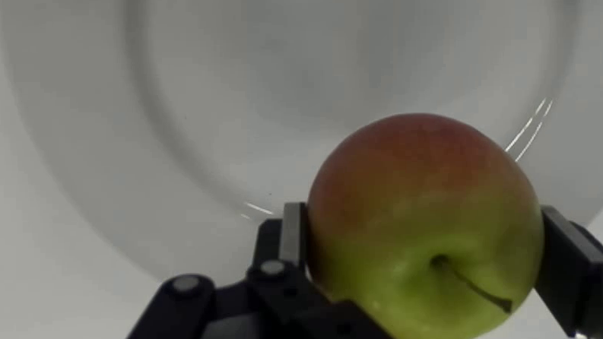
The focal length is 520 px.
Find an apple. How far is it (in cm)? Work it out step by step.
Location: (426, 219)
Edge pixels: (323, 163), (528, 293)
Span in the image = √((528 - 323)² + (293 - 163)²) = 243 px
Real span ≈ 6.8 cm
Distance = focal length × real span / span in the image = 520 × 6.8 / 243 = 14.6 cm
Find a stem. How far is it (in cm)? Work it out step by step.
Location: (439, 261)
Edge pixels: (434, 257), (511, 308)
Span in the image = √((511 - 434)² + (308 - 257)²) = 92 px
Real span ≈ 2.6 cm
Distance = focal length × real span / span in the image = 520 × 2.6 / 92 = 14.7 cm
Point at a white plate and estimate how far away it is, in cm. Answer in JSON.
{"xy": [311, 14], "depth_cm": 20.4}
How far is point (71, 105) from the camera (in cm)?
20.0
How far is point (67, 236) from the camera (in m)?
0.235
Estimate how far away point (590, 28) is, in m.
0.204
